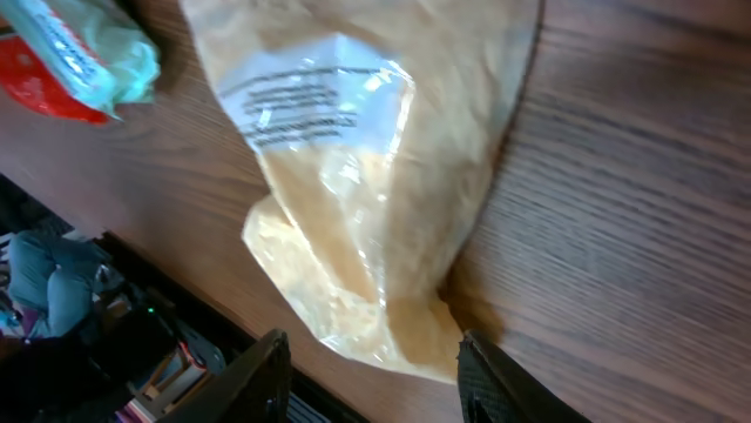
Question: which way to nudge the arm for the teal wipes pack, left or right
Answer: left

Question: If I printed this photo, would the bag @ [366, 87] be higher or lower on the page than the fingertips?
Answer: higher

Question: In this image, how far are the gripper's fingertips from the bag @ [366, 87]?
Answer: ~7.3 centimeters

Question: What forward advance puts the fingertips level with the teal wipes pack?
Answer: ~13.7 centimeters

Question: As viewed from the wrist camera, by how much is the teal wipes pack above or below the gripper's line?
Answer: 7.0 centimeters up

